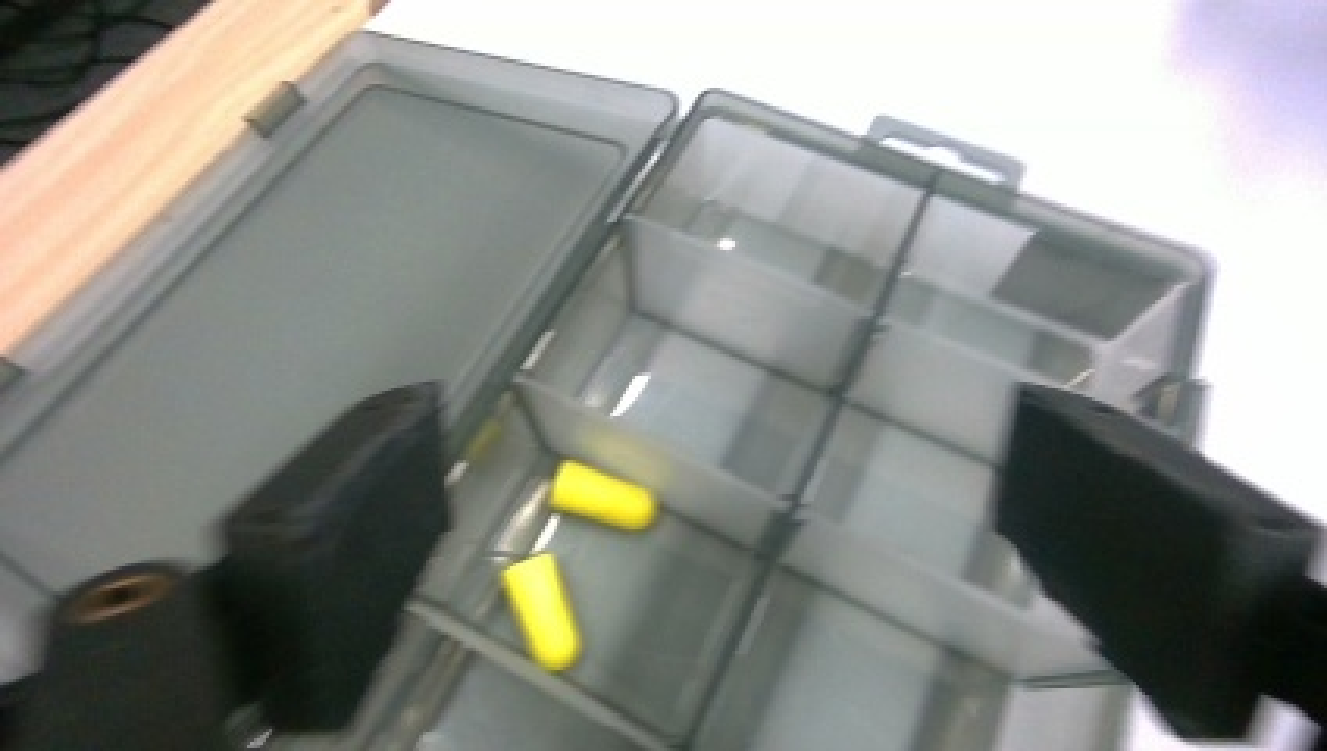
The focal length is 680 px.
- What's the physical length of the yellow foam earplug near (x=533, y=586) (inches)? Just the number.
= 1.0
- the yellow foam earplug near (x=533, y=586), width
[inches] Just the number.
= 0.5
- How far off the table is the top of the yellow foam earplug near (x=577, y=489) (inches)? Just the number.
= 1.0
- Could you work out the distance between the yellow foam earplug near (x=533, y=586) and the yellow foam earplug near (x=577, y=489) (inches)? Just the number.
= 1.0
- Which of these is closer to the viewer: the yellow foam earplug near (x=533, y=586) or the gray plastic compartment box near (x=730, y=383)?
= yellow foam earplug
